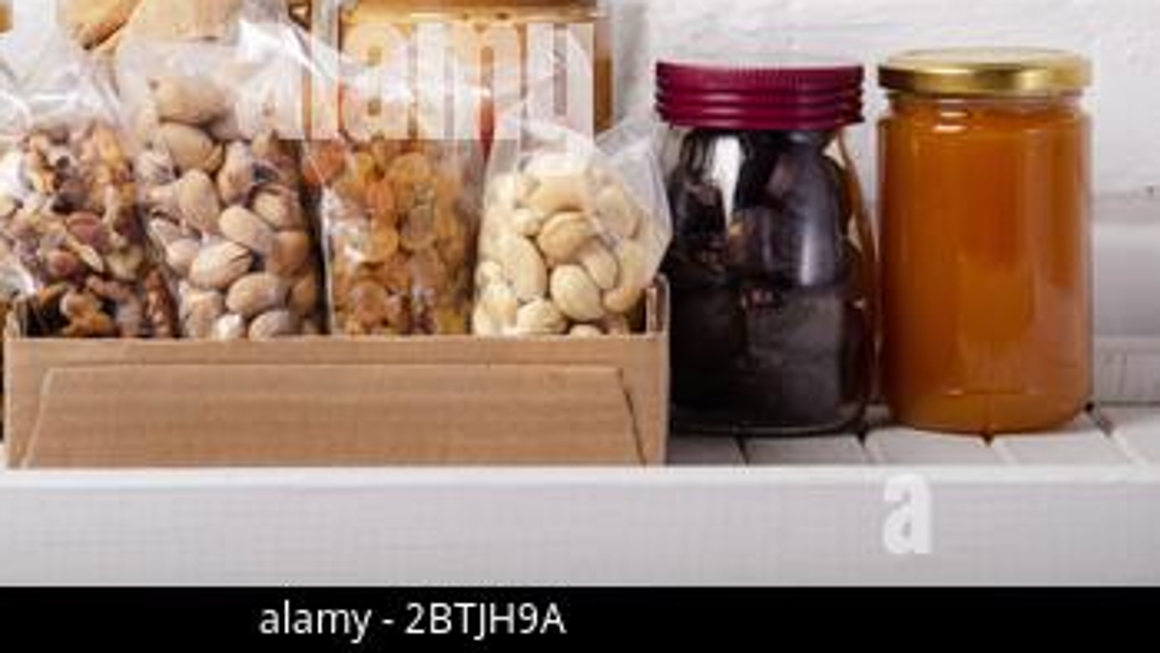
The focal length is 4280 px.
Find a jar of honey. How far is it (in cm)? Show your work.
Pixel: (986, 240)
Endpoints: (986, 51), (989, 432)
Size in pixels = √((989 - 986)² + (432 - 51)²) = 381 px
Actual size ≈ 11.7 cm
Distance = focal length × actual size / size in pixels = 4280 × 11.7 / 381 = 131.4 cm
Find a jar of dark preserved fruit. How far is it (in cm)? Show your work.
Pixel: (767, 246)
Endpoints: (754, 67), (780, 432)
Size in pixels = √((780 - 754)² + (432 - 67)²) = 366 px
Actual size ≈ 11.2 cm
Distance = focal length × actual size / size in pixels = 4280 × 11.2 / 366 = 131.0 cm
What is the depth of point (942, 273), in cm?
131.6
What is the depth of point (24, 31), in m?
1.453
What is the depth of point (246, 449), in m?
1.251
